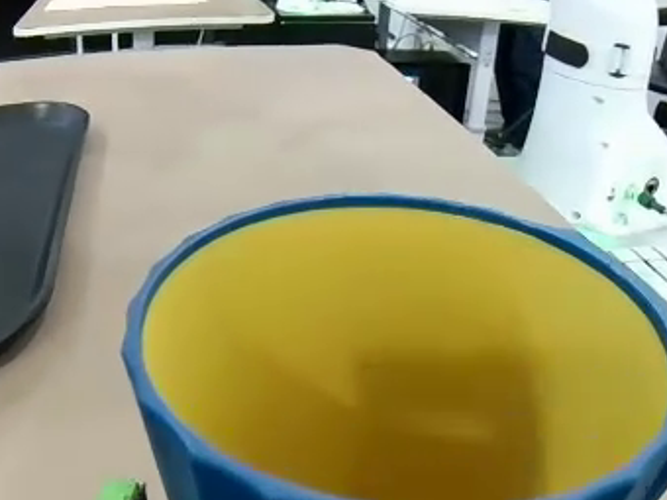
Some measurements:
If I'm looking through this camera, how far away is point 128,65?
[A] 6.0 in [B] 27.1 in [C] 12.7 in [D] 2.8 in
[B] 27.1 in
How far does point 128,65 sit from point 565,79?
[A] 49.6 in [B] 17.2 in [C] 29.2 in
[B] 17.2 in
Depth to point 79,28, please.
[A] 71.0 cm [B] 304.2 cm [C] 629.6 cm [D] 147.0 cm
[D] 147.0 cm
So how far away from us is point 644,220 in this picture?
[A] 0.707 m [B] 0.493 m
[A] 0.707 m
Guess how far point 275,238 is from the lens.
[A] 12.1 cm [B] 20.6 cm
[A] 12.1 cm
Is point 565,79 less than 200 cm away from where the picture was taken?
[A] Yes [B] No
[A] Yes
